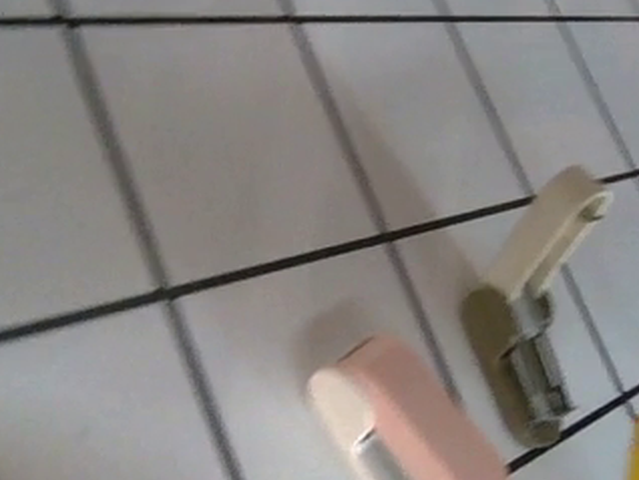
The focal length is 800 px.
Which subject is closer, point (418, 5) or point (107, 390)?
point (107, 390)

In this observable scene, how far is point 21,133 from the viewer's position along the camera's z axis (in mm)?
244

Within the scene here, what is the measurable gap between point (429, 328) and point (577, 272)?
4.22 inches

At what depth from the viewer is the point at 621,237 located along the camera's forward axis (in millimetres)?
410

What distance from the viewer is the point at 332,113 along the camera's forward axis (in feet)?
1.07

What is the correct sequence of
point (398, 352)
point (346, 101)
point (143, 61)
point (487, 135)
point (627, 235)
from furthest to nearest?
point (627, 235), point (487, 135), point (346, 101), point (143, 61), point (398, 352)

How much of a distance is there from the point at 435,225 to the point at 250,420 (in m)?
0.13

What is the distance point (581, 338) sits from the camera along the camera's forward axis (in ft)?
1.18

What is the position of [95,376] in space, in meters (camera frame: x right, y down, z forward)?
(-0.064, 0.039, 0.228)

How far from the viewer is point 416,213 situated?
1.082 ft

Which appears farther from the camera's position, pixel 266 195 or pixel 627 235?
pixel 627 235

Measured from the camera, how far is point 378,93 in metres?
0.35

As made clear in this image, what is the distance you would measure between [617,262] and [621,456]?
0.10 m

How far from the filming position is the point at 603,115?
1.469 feet

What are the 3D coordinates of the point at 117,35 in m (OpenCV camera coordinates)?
(-0.071, -0.072, 0.280)

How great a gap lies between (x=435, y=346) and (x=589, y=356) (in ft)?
0.31

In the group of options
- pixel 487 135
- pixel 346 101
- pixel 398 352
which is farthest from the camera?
pixel 487 135

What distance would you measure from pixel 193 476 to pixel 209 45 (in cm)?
15.9

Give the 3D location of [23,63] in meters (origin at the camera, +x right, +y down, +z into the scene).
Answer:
(-0.095, -0.056, 0.254)

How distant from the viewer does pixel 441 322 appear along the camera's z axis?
0.31m

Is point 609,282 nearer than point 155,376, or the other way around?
point 155,376

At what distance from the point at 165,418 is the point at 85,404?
0.02m

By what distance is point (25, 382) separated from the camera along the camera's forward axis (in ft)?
0.71
